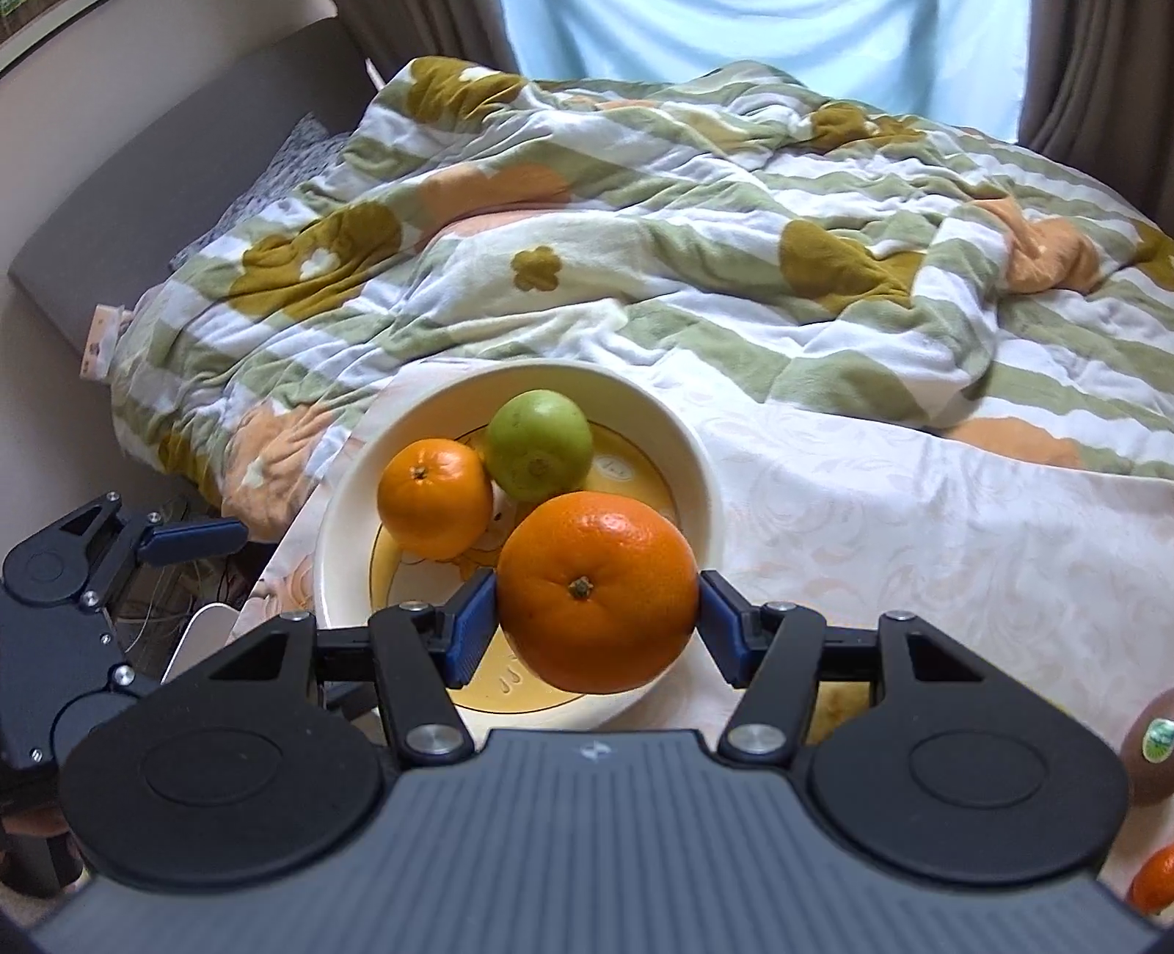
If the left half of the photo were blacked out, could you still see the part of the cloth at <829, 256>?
yes
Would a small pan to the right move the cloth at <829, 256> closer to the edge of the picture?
no
